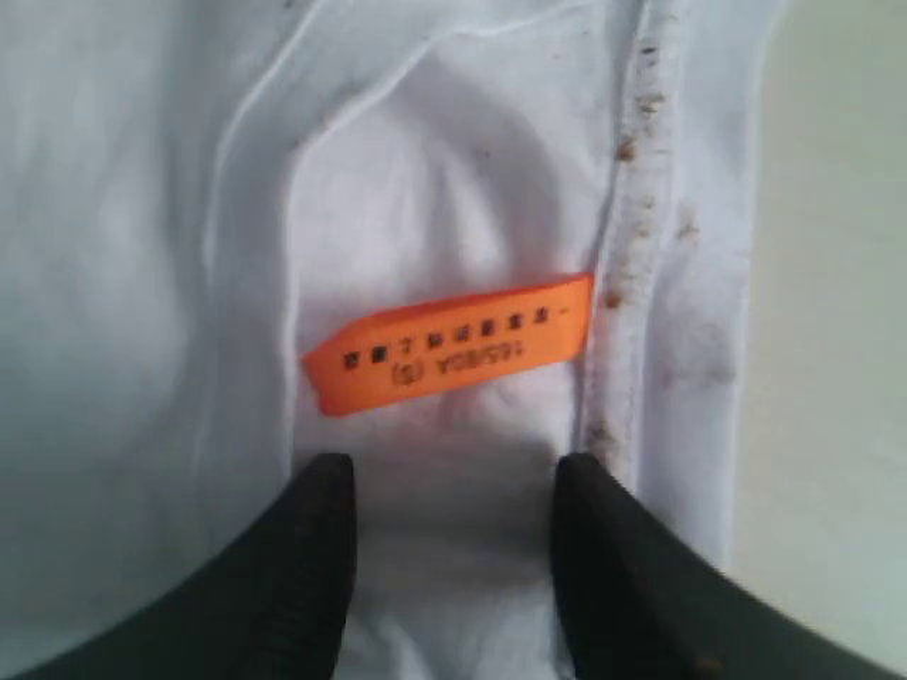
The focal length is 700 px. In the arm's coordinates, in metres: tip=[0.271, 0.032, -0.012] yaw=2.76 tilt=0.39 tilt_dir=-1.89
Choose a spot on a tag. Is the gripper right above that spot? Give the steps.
Tag: at (447, 343)
Going straight down, the gripper lands at: (459, 504)
Offset right in the image ~ -0.003 m
Offset up in the image ~ 0.029 m
Image right, in the arm's axes = (cos(yaw), sin(yaw)) = (cos(2.76), sin(2.76)) = (-0.928, 0.372)
Image up, in the arm's axes = (-sin(yaw), cos(yaw)) = (-0.372, -0.928)
Move = offset right * image right + offset up * image up = -0.003 * (-0.928, 0.372) + 0.029 * (-0.372, -0.928) = (-0.008, -0.028) m
Goal = tip + move = (0.271, 0.032) + (-0.008, -0.028) = (0.263, 0.004) m
Length of the move = sqrt((-0.008)**2 + (-0.028)**2) = 0.029 m
Lined up (within 0.02 m)? 0.029 >= 0.02, so no
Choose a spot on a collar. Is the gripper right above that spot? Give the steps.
Collar: at (631, 255)
Going straight down, the gripper lands at: (459, 504)
Offset right in the image ~ 0.028 m
Offset up in the image ~ 0.045 m
Image right, in the arm's axes = (cos(yaw), sin(yaw)) = (cos(2.76), sin(2.76)) = (-0.928, 0.372)
Image up, in the arm's axes = (-sin(yaw), cos(yaw)) = (-0.372, -0.928)
Move = offset right * image right + offset up * image up = 0.028 * (-0.928, 0.372) + 0.045 * (-0.372, -0.928) = (-0.043, -0.031) m
Goal = tip + move = (0.271, 0.032) + (-0.043, -0.031) = (0.228, 0.001) m
Length of the move = sqrt((-0.043)**2 + (-0.031)**2) = 0.053 m
Lined up (within 0.02 m)? 0.053 >= 0.02, so no
